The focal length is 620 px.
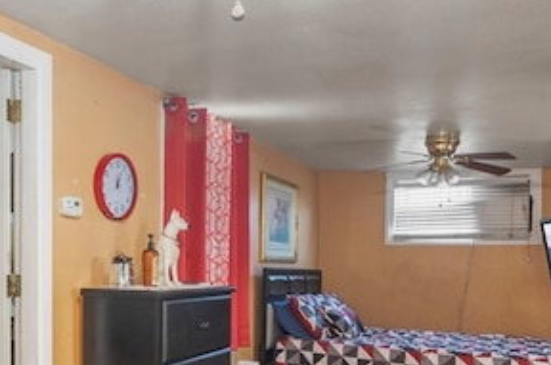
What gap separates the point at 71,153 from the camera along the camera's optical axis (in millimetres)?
2583

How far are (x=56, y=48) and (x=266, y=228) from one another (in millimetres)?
2849

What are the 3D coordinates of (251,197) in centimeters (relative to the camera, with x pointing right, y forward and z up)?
(-20, 477, -12)

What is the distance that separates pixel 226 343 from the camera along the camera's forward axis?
2.92 metres

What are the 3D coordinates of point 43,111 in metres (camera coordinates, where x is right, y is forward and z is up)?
(-0.94, 2.41, 0.29)

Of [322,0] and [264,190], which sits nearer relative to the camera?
[322,0]

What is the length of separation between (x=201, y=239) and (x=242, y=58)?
1.13 m

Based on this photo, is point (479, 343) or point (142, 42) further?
point (479, 343)

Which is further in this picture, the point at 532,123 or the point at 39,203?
the point at 532,123

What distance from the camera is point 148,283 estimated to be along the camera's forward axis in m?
2.88

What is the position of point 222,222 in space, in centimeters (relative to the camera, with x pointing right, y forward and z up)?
(-33, 381, -25)

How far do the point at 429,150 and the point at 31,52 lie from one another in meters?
3.02

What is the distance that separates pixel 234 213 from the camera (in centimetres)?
404

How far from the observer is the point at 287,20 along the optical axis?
2.38m

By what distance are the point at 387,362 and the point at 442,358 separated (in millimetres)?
354

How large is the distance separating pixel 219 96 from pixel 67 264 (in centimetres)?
137

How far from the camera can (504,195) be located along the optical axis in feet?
20.3

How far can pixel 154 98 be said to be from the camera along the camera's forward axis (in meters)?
3.27

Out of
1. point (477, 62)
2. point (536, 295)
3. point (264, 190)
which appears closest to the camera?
point (477, 62)

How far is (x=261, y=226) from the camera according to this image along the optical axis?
496cm

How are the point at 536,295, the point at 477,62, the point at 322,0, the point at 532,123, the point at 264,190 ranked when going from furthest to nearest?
the point at 536,295, the point at 264,190, the point at 532,123, the point at 477,62, the point at 322,0

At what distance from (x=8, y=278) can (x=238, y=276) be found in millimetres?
1971

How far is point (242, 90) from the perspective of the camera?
11.0 ft
